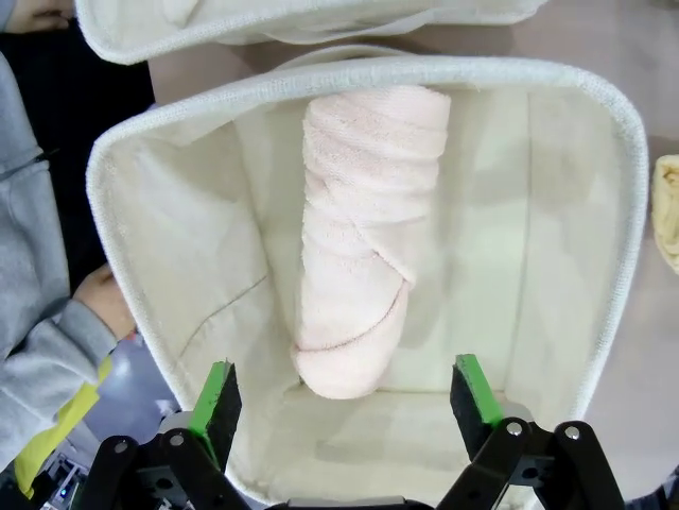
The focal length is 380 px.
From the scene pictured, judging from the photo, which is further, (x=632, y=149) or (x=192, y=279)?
(x=192, y=279)

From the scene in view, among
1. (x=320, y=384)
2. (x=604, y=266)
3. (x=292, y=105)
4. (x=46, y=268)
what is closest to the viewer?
(x=604, y=266)

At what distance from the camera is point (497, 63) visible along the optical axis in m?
0.090

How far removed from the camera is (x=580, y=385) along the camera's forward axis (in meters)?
0.144

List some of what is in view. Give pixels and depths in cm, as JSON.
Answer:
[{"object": "basket", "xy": [627, 214], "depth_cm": 10.5}]

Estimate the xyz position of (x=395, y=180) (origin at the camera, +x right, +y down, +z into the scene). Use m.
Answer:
(0.028, -0.041, 0.189)

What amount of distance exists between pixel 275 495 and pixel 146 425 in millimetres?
2379

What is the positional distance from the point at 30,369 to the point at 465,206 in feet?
1.424

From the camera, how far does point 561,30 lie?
0.588ft

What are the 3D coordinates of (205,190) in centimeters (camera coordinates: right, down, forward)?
(-7.9, -4.1, 21.4)

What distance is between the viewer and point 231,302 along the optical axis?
25.4 cm

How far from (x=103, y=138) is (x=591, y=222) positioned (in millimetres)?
206

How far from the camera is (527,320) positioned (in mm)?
271

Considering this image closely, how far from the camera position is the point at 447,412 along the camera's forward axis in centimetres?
31.5

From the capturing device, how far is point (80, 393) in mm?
1151

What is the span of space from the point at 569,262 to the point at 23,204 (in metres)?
0.462

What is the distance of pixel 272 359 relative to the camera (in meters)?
0.313

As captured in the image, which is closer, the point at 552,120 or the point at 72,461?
the point at 552,120
